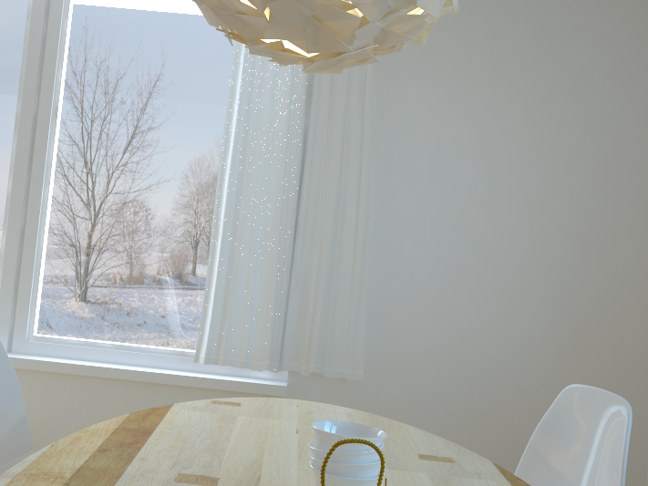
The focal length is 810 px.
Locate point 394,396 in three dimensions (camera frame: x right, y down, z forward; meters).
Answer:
(0.33, 0.72, 3.88)

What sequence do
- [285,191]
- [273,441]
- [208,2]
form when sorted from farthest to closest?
[285,191] → [273,441] → [208,2]

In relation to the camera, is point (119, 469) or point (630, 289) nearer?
point (119, 469)

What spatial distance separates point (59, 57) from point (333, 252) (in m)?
1.66

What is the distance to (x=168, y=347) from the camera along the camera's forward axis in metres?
3.94

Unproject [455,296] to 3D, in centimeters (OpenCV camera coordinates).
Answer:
(62, 25, 388)

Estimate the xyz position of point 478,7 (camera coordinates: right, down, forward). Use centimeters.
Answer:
(74, -113, 387)

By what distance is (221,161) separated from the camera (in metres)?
3.82

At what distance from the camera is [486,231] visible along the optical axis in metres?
3.88

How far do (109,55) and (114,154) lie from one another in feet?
1.63

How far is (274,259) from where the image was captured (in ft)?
12.2

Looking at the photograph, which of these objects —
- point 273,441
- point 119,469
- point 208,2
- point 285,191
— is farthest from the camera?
point 285,191

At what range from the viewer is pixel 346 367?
3787 millimetres

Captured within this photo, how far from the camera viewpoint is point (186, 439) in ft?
6.65

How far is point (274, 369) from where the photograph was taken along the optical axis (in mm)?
3724

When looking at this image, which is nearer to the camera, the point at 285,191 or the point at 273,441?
the point at 273,441

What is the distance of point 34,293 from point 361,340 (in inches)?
63.3

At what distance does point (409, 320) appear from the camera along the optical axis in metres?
3.88

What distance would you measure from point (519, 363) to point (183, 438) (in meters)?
2.26

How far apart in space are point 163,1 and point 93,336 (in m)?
1.69

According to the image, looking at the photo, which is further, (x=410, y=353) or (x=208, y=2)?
(x=410, y=353)

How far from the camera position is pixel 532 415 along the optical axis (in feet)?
12.8

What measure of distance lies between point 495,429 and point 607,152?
1.41 metres
